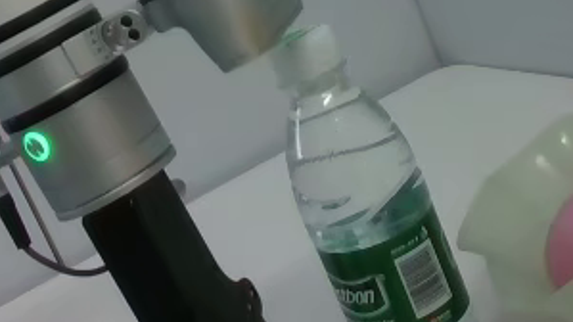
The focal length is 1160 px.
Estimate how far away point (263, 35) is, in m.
0.459
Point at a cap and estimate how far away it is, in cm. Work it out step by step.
Position in the image: (309, 50)
Opposite edges: (274, 65), (337, 43)
Apparent size = sqrt((337 - 274)^2 + (65 - 43)^2) = 67 px
Real size ≈ 3.0 cm
Distance = focal length * real size / apparent size = 1160 * 3.0 / 67 = 51.9 cm
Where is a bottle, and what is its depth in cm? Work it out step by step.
Position in the image: (355, 175)
Opposite edges: (310, 233), (424, 186)
Apparent size = sqrt((424 - 310)^2 + (233 - 186)^2) = 123 px
Real size ≈ 5.6 cm
Distance = focal length * real size / apparent size = 1160 * 5.6 / 123 = 52.8 cm
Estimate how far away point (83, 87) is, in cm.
45.8
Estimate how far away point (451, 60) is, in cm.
102.8
